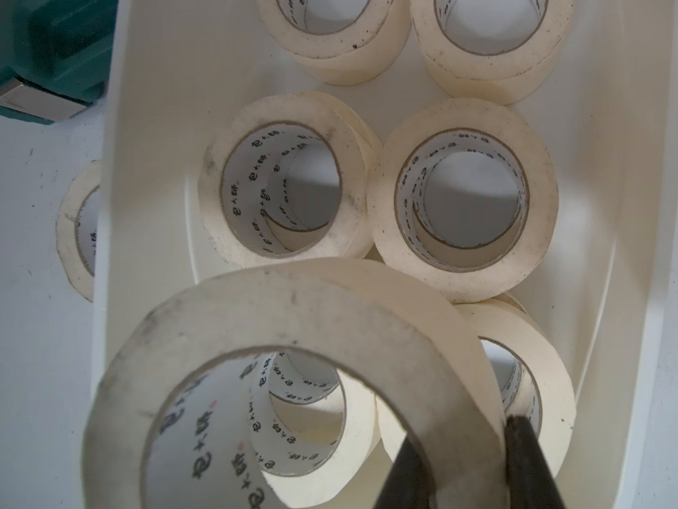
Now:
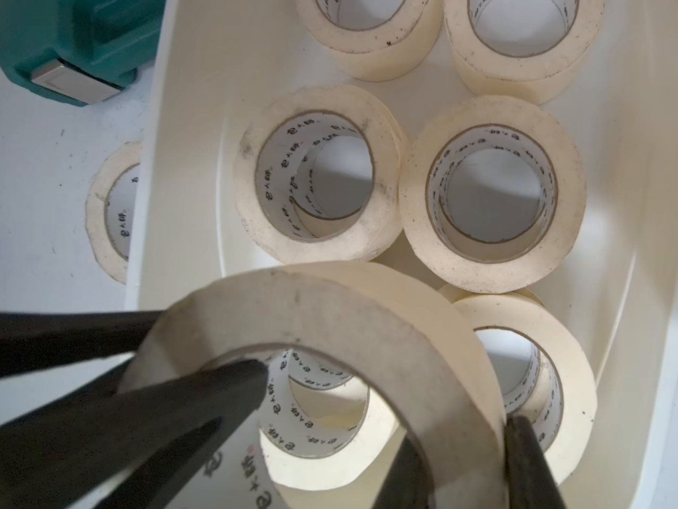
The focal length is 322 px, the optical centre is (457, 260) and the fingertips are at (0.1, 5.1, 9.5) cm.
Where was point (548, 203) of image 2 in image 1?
[523, 206]
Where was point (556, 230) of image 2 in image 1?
[529, 235]
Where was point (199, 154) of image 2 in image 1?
[166, 171]
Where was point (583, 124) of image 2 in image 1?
[559, 121]
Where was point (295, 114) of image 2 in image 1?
[258, 126]
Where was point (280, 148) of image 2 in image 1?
[246, 161]
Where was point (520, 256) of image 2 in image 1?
[494, 262]
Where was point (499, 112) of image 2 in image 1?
[466, 116]
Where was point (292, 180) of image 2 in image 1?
[263, 193]
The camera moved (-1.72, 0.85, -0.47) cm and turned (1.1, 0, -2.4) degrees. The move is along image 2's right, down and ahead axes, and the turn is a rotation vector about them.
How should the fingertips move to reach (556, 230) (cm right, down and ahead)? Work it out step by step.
Same point in image 1: (529, 235)
Lens distortion: small
With the camera's turn undone = (529, 235) rotated by (-1.1, 0, 2.4) degrees = (530, 244)
Parallax in x = 530 − 556 = -26 px
Pixels from centre = 530 − 457 = 73 px
Depth = (focal length × move right − pixels from centre × move ahead) / parallax = (322 × (-1.72) − 73 × (-0.47)) / (-26) = (-553.84 − (-34.31)) / (-26) = -519.53 / (-26) = 20.0 cm
Right of the camera = (x − centre x) × depth / focal length = (556 − 457) × 20.0 / 322 = 6.1 cm
Down from the camera = (y − centre y) × depth / focal length = (230 − 260) × 20.0 / 322 = -1.9 cm
From the fingertips = (right, down, depth) − fingertips = (6.1, -1.9, 20.0) − (0.1, 5.1, 9.5) = (6.0, -7.0, 10.5) cm
Between the fingers? no
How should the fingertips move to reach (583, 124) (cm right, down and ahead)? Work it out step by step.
Same point in image 1: (559, 121)
Lens distortion: small
With the camera's turn undone = (559, 121) rotated by (-1.1, 0, 2.4) degrees = (564, 133)
Parallax in x = 564 − 583 = -19 px
Pixels from centre = 564 − 457 = 107 px
Depth = (focal length × move right − pixels from centre × move ahead) / parallax = (322 × (-1.72) − 107 × (-0.47)) / (-19) = (-553.84 − (-50.29)) / (-19) = -503.55 / (-19) = 26.5 cm
Right of the camera ≈ 10.4 cm
Down from the camera ≈ -10.4 cm
From the fingertips = (right, down, depth) − fingertips = (10.4, -10.4, 26.5) − (0.1, 5.1, 9.5) = (10.3, -15.5, 17.0) cm
Between the fingers? no
